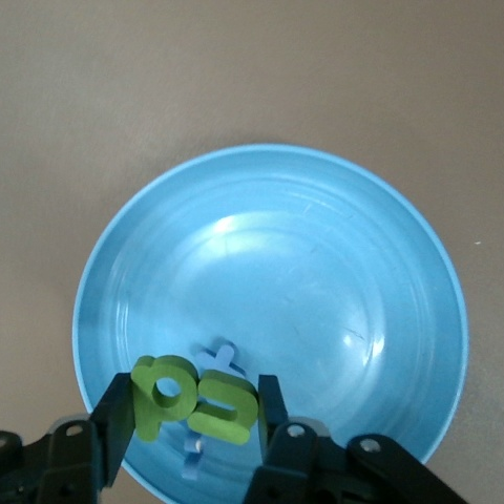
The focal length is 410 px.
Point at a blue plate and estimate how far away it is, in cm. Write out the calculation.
Location: (322, 264)
Edge pixels: (88, 262), (465, 319)
Size in pixels = sqrt((465 - 88)^2 + (319 - 262)^2) = 381 px
Physical size: about 19.1 cm
Distance = focal length * physical size / size in pixels = 410 * 19.1 / 381 = 20.6 cm
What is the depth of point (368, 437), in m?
0.109
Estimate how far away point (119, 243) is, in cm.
21.7
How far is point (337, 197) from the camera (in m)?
0.211
